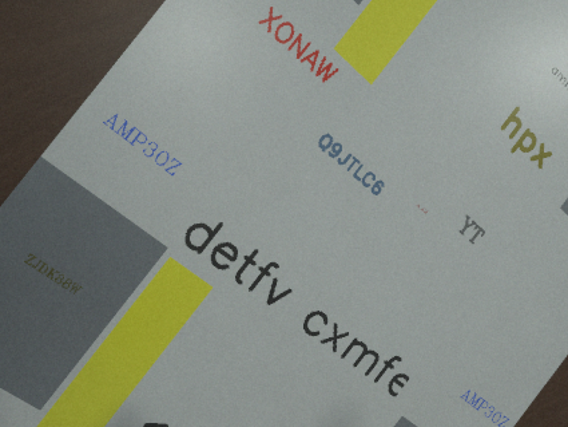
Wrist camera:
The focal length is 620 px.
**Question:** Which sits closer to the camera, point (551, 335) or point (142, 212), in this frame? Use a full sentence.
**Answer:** Comparing how far point (551, 335) and point (142, 212) are from the camera, the nearer is point (142, 212).

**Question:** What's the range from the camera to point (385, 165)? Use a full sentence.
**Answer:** Along the camera's viewing axis, point (385, 165) is 0.222m out.

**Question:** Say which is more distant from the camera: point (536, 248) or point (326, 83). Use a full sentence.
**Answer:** Out of point (536, 248) and point (326, 83), the one further from the camera is point (536, 248).

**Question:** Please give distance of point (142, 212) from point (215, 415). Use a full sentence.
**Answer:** The segment joining point (142, 212) and point (215, 415) has a length of 0.078m.

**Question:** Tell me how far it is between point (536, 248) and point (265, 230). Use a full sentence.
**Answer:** The distance separating point (536, 248) and point (265, 230) is roughly 0.112m.

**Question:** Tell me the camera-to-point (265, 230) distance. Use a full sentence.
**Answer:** From the lens, point (265, 230) is about 0.215m away.

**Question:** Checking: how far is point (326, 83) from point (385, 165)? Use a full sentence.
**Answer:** The 3D distance between point (326, 83) and point (385, 165) comes to 0.036m.

